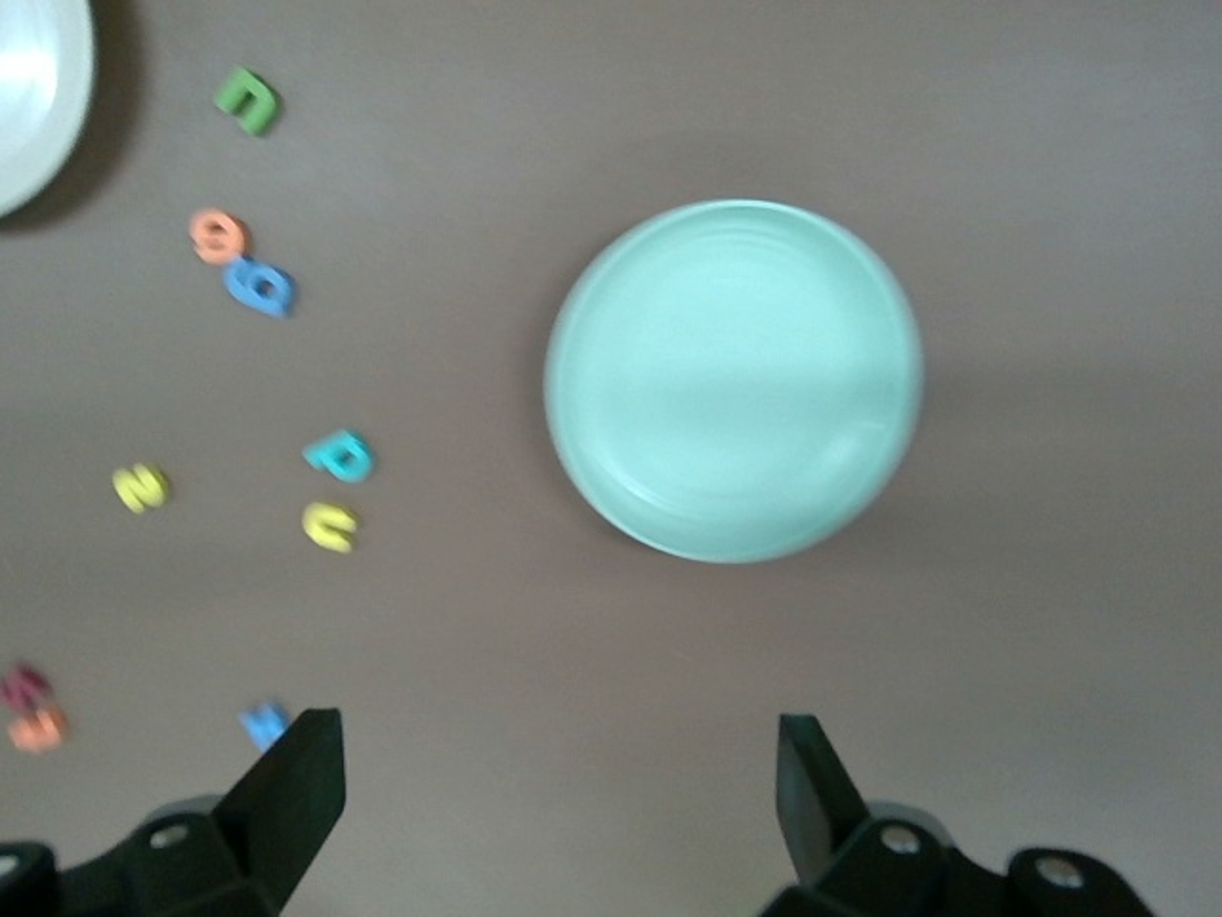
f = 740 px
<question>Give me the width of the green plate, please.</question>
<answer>20.5 centimetres</answer>
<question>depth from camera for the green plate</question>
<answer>41.7 centimetres</answer>
